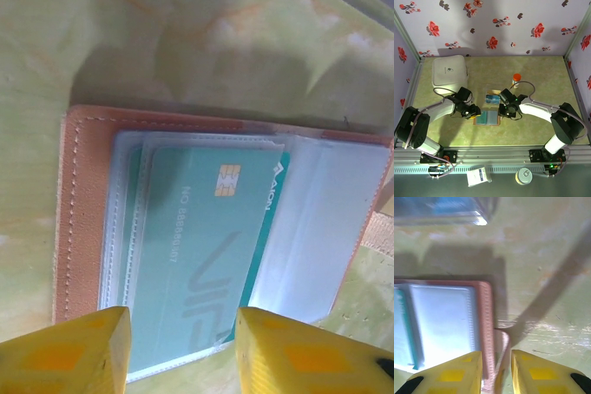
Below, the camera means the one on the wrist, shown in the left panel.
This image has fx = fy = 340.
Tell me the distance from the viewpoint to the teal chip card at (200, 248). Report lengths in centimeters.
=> 11.8 cm.
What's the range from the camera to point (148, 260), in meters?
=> 0.109 m.
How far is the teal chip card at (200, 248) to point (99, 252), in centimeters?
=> 3.5 cm.
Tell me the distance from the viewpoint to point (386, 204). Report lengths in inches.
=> 8.1 in.
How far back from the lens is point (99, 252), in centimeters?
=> 10.2 cm.
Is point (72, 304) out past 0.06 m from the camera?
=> Yes.
